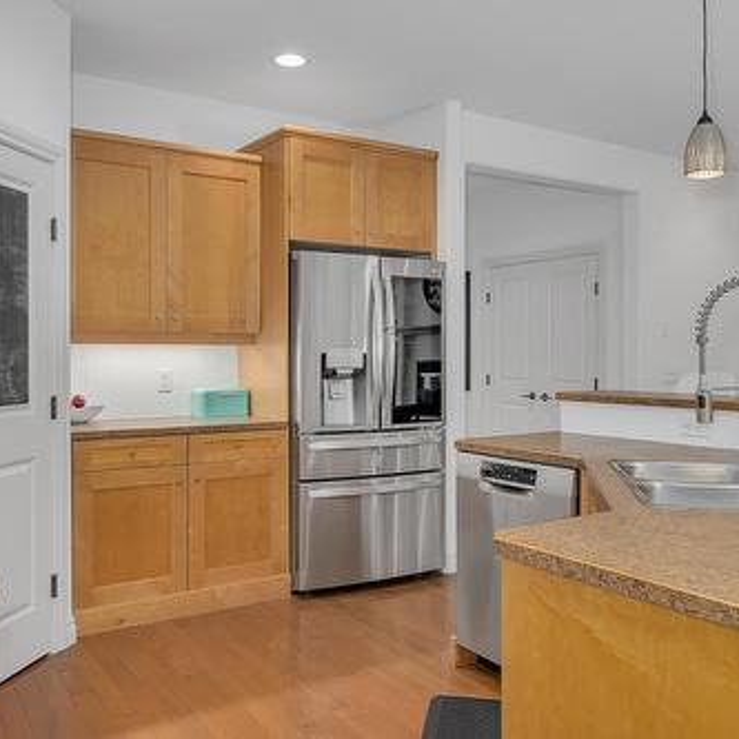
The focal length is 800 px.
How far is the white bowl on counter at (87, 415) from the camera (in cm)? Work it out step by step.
Edge pixels: (70, 416), (104, 408)
Real size ≈ 16.4 cm
Apparent size = √((104 - 70)² + (416 - 408)²) = 35 px
Distance from the camera = focal length · real size / apparent size = 800 · 16.4 / 35 = 374.9 cm
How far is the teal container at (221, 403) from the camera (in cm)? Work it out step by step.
Edge pixels: (191, 404), (249, 403)
Real size ≈ 30.6 cm
Apparent size = √((249 - 191)² + (404 - 403)²) = 58 px
Distance from the camera = focal length · real size / apparent size = 800 · 30.6 / 58 = 422.1 cm
